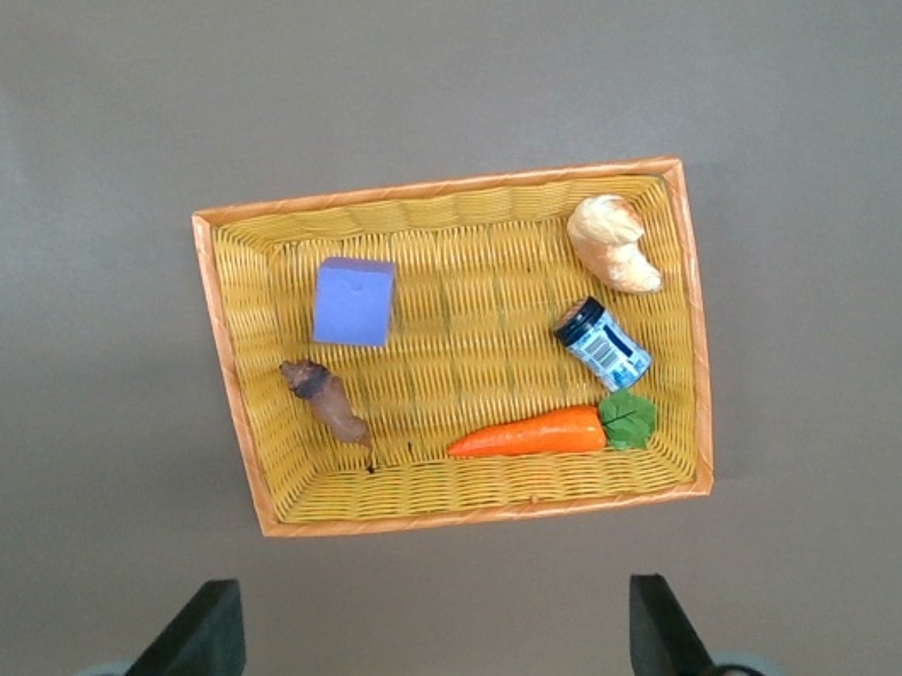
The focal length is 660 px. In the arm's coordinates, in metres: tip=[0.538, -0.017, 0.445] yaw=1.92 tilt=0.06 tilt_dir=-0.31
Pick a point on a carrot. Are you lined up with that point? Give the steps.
Carrot: at (574, 428)
Going straight down, the gripper lands at: (483, 333)
Error right in the image ≈ 0.080 m
Error up in the image ≈ -0.080 m
Image right, in the arm's axes = (cos(yaw), sin(yaw)) = (cos(1.92), sin(1.92)) = (-0.342, 0.940)
Image up, in the arm's axes = (-sin(yaw), cos(yaw)) = (-0.940, -0.342)
Move = error right * image right + error up * image up = 0.080 * (-0.342, 0.940) + (-0.080) * (-0.940, -0.342) = (0.048, 0.103) m
Target = tip + move = (0.538, -0.017) + (0.048, 0.103) = (0.586, 0.086) m
Distance to move = sqrt(0.048^2 + 0.103^2) = 0.114 m
Lined up (within 0.02 m)? 0.114 >= 0.02, so no
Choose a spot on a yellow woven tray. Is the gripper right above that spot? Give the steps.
Yellow woven tray: at (487, 276)
Going straight down, the gripper lands at: (483, 333)
Error right in the image ≈ 0.005 m
Error up in the image ≈ 0.051 m
Image right, in the arm's axes = (cos(yaw), sin(yaw)) = (cos(1.92), sin(1.92)) = (-0.342, 0.940)
Image up, in the arm's axes = (-sin(yaw), cos(yaw)) = (-0.940, -0.342)
Move = error right * image right + error up * image up = 0.005 * (-0.342, 0.940) + 0.051 * (-0.940, -0.342) = (-0.050, -0.013) m
Target = tip + move = (0.538, -0.017) + (-0.050, -0.013) = (0.488, -0.030) m
Distance to move = sqrt((-0.050)^2 + (-0.013)^2) = 0.052 m
Lined up (within 0.02 m)? 0.052 >= 0.02, so no
